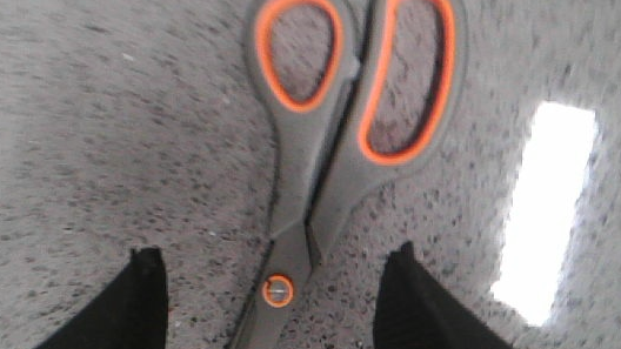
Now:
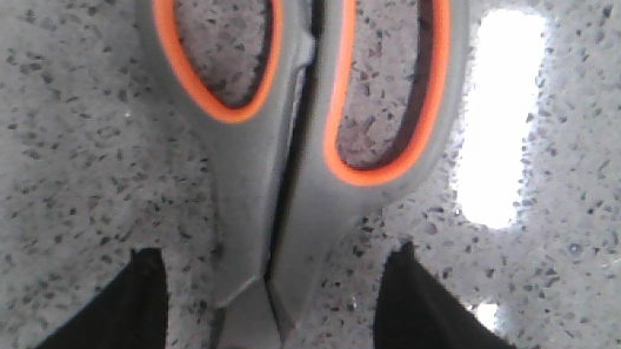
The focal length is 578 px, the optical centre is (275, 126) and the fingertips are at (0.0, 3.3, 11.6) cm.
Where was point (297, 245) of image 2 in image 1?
[330, 200]
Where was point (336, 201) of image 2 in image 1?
[362, 172]
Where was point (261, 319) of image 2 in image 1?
[299, 251]
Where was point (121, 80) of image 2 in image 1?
[225, 78]
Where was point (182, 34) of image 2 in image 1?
[271, 53]
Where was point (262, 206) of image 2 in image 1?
[310, 171]
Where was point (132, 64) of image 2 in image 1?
[234, 69]
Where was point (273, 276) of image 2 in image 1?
[311, 222]
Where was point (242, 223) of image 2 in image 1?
[295, 180]
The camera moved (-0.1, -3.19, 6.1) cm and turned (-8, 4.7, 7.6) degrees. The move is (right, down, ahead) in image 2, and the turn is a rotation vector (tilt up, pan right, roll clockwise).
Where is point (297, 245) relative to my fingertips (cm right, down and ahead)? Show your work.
In image 1: (330, 200)
Lens distortion: small
Without the rotation = (330, 200) rotated by (8, -4.7, -7.6) degrees = (286, 114)
Disparity in y = 114 − 245 = -131 px
Pixels from centre = 114 − 126 = -12 px
Depth = (focal length × move down − pixels from centre × move ahead) ÷ disparity = (578 × (-3.19) − (-12) × 6.1) ÷ (-131) = (-1843.82 − (-73.2)) ÷ (-131) = -1770.62 ÷ (-131) = 13.5 cm
Right of the camera = (x − centre x) × depth ÷ focal length = (297 − 275) × 13.5 ÷ 578 = 0.5 cm
Down from the camera = (y − centre y) × depth ÷ focal length = (245 − 126) × 13.5 ÷ 578 = 2.8 cm
Offset = (right, down, depth) − fingertips = (0.5, 2.8, 13.5) − (0.0, 3.3, 11.6) = (0.5, -0.5, 1.9) cm
Is that point where the fingertips would close? no
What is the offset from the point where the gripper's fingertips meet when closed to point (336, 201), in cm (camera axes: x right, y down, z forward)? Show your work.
In image 1: (362, 172)
Lens distortion: small
Without the rotation = (362, 172) rotated by (8, -4.7, -7.6) degrees = (314, 83)
Disparity in y = 83 − 201 = -118 px
Pixels from centre = 83 − 126 = -43 px
Depth = (focal length × move down − pixels from centre × move ahead) ÷ disparity = (578 × (-3.19) − (-43) × 6.1) ÷ (-118) = (-1843.82 − (-262.3)) ÷ (-118) = -1581.52 ÷ (-118) = 13.4 cm
Right of the camera = (x − centre x) × depth ÷ focal length = (336 − 275) × 13.4 ÷ 578 = 1.4 cm
Down from the camera = (y − centre y) × depth ÷ focal length = (201 − 126) × 13.4 ÷ 578 = 1.7 cm
Offset = (right, down, depth) − fingertips = (1.4, 1.7, 13.4) − (0.0, 3.3, 11.6) = (1.4, -1.6, 1.8) cm
Is that point where the fingertips would close? no
